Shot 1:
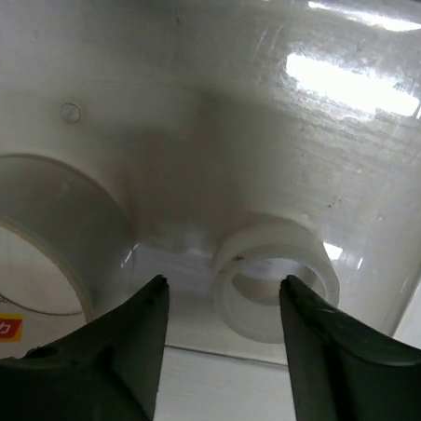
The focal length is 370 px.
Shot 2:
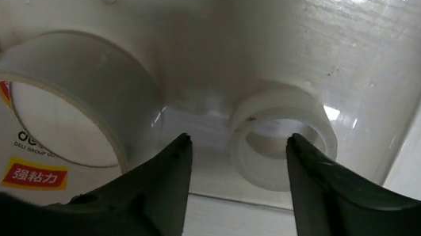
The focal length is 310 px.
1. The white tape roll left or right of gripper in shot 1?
left
